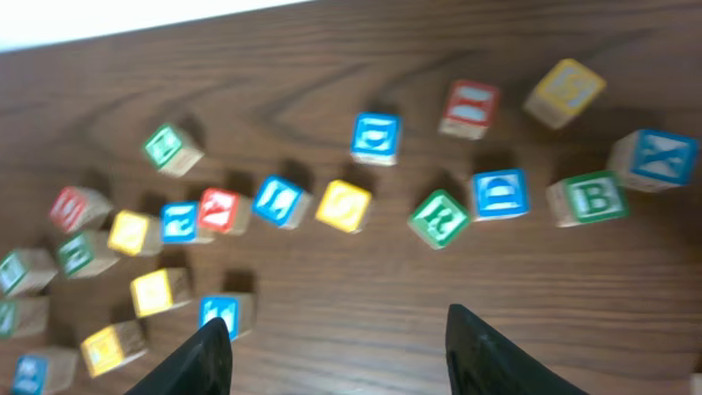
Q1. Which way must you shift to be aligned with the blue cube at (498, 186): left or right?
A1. The answer is right.

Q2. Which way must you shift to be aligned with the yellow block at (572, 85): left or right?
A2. The answer is right.

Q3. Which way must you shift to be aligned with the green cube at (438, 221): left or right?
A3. The answer is right.

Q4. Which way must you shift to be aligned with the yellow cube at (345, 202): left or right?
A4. The answer is right.

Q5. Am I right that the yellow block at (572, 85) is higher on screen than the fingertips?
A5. Yes.

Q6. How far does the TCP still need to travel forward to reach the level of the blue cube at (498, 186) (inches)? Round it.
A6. The blue cube at (498, 186): 6 in.

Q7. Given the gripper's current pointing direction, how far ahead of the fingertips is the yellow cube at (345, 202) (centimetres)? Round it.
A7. 18 cm ahead.

